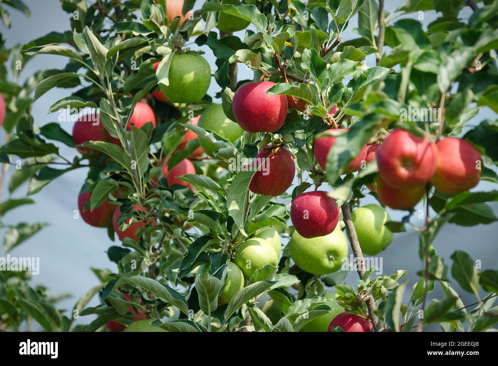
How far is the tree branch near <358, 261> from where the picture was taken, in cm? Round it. 112 cm
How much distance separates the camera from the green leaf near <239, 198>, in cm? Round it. 117 cm
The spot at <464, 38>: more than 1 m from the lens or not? Nope
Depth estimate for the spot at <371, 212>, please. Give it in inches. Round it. 57 in
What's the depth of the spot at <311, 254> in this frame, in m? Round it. 1.38 m
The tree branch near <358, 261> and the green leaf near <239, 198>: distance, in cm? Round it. 19 cm
